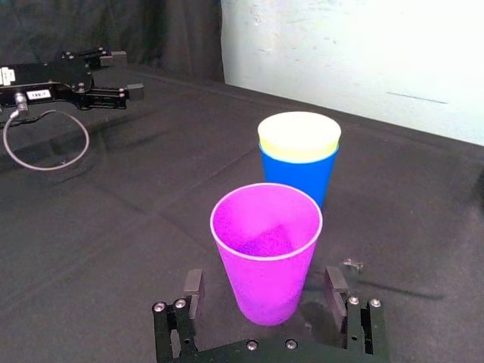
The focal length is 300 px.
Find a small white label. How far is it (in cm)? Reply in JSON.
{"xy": [42, 94], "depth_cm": 32.7}
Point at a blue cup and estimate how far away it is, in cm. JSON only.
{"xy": [308, 177], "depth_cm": 22.2}
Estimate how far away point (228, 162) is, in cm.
37.5
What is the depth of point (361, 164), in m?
0.354
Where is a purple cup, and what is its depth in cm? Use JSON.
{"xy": [266, 224], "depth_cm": 21.0}
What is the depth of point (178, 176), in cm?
35.5
